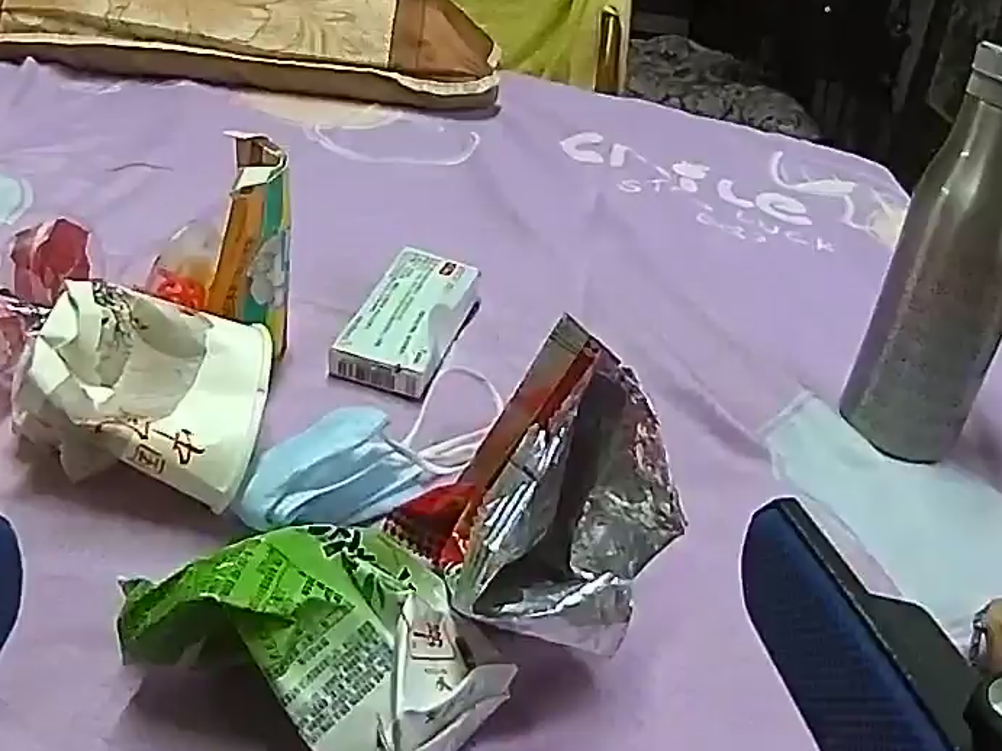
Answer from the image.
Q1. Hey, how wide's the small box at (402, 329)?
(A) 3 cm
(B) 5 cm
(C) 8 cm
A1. B

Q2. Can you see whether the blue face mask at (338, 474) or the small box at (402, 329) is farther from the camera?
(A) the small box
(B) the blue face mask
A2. A

